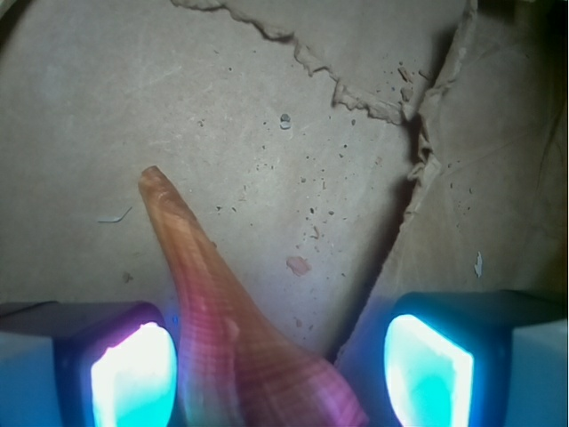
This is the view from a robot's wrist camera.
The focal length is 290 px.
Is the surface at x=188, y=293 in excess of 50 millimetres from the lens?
yes
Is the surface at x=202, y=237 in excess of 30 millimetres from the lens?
yes
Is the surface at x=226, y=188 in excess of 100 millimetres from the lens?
no
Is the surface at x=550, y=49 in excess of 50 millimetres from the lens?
yes
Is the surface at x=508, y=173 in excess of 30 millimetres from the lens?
yes
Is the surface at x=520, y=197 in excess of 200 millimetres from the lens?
no
